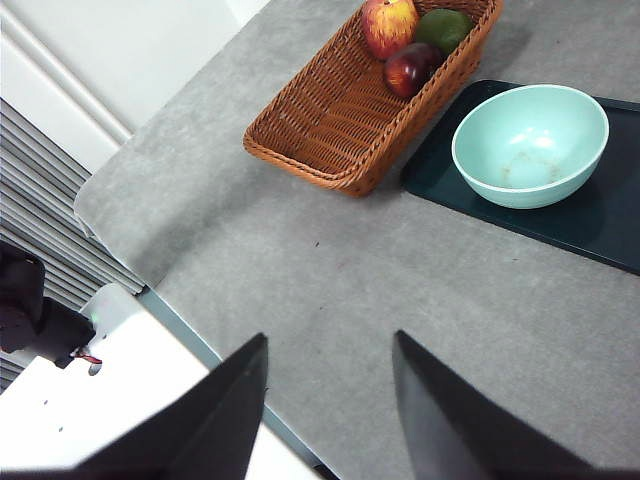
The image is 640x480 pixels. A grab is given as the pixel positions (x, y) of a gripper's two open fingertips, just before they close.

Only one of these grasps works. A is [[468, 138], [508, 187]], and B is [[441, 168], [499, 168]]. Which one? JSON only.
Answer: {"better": "B", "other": "slips"}

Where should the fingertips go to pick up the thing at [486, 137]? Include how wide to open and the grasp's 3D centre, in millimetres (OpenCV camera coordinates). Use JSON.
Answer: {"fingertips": [[501, 232], [513, 186]], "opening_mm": 48, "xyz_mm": [151, -26, 380]}

